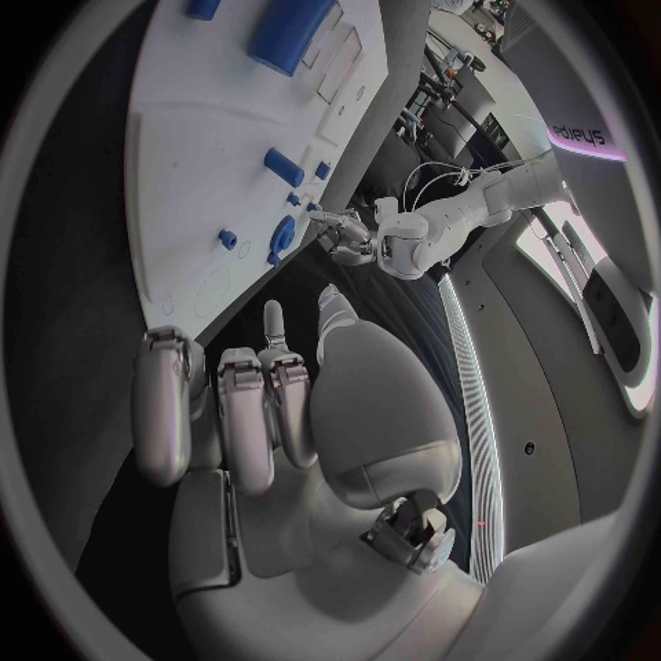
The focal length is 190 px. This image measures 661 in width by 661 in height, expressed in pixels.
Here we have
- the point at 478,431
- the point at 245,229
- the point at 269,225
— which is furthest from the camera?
the point at 478,431

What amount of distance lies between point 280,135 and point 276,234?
0.494 feet

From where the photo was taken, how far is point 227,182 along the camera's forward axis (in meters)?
0.114

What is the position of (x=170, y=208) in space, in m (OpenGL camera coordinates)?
(-0.095, 0.059, -0.080)

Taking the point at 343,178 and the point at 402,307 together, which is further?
the point at 402,307

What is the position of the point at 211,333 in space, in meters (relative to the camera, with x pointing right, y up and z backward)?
(-0.189, -0.005, -0.272)

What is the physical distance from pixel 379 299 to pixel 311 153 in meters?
1.083

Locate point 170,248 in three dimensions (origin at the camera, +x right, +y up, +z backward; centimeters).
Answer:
(-10.7, 4.5, -9.6)

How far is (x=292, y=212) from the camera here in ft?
0.976

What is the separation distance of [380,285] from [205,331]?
128.1cm

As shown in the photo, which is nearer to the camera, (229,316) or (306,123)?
(306,123)

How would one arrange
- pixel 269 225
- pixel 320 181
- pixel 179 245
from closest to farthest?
1. pixel 179 245
2. pixel 269 225
3. pixel 320 181

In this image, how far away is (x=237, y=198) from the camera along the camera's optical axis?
0.137 m

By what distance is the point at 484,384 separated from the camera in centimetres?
121.3

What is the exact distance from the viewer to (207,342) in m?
0.269

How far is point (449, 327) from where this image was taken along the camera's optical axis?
2011 millimetres

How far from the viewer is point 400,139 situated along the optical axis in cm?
103.6

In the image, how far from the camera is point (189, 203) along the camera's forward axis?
0.301ft

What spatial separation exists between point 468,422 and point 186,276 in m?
1.711

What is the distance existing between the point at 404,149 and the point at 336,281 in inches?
39.32

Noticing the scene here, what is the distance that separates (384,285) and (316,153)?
1.268 meters

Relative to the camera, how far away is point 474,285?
194.7 cm
